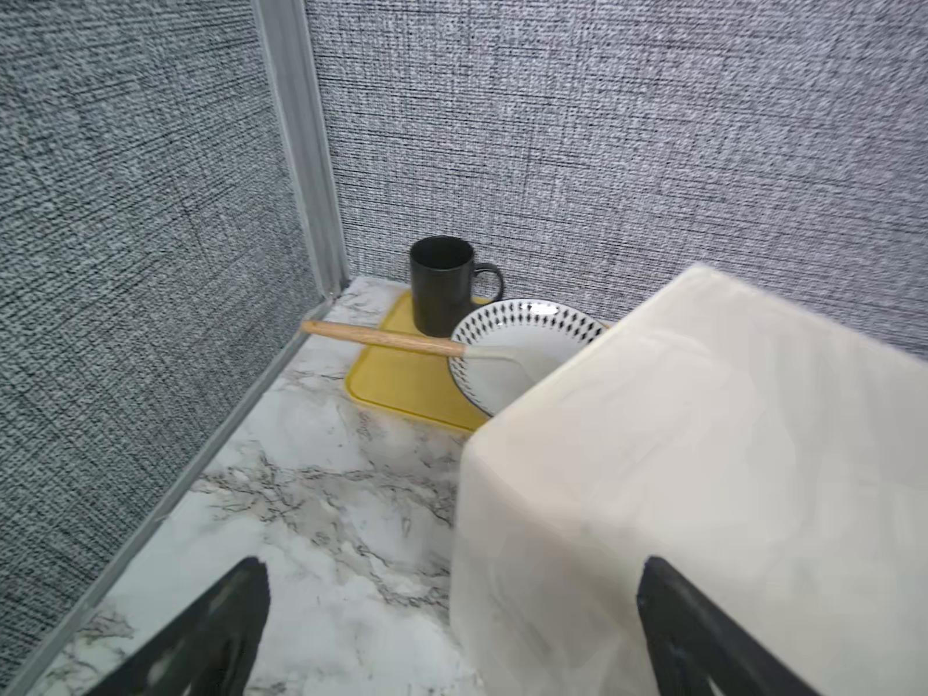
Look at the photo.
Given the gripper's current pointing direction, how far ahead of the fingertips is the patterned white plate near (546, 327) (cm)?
The patterned white plate near (546, 327): 38.7 centimetres.
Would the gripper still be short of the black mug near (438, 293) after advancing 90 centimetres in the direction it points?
Nope.
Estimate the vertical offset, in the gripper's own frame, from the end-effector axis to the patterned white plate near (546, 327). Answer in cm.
The gripper should go 10.3 centimetres down.
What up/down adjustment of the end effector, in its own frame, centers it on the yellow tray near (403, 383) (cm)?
It's 13.9 centimetres down in the gripper's frame.
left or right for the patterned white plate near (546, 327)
Should be right.
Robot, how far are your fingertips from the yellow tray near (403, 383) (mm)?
I estimate 352 millimetres.
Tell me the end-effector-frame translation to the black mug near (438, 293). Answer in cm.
Move the gripper 0.6 centimetres left, 5.8 centimetres down and 37.5 centimetres forward.
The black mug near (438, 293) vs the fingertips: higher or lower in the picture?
The black mug near (438, 293) is higher in the picture.
